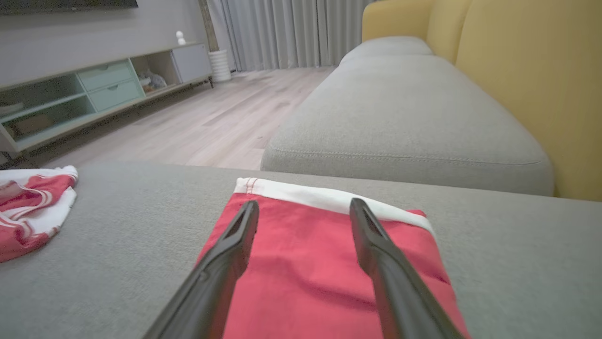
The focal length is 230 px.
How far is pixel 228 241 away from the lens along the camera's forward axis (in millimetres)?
79

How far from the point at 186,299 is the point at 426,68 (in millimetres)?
1046

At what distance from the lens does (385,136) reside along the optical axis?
451 millimetres

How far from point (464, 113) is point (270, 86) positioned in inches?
93.37

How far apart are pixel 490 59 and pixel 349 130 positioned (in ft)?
2.118

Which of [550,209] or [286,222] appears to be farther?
[550,209]

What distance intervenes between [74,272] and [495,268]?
14.44 inches

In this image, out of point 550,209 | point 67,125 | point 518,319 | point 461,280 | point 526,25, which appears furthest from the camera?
point 67,125

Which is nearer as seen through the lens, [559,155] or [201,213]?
[201,213]

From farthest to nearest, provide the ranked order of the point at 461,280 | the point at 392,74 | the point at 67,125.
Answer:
the point at 67,125 → the point at 392,74 → the point at 461,280

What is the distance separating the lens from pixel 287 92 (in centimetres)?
225.3

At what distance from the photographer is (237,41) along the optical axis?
11.144 ft

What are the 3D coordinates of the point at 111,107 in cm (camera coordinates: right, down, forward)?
(-148.8, -63.1, 177.3)

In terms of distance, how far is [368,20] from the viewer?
2.325m

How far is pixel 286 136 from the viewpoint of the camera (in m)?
0.521

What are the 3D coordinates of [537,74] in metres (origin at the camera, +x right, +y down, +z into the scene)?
(0.515, -0.248, 0.480)

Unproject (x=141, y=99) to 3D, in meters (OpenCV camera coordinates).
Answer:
(-1.383, -0.772, 1.980)

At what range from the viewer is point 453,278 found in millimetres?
169

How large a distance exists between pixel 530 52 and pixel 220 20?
12.513 ft

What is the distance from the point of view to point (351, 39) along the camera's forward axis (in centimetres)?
297.2

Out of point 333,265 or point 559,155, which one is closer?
point 333,265

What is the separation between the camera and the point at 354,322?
117 millimetres

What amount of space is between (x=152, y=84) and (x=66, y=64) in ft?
2.146
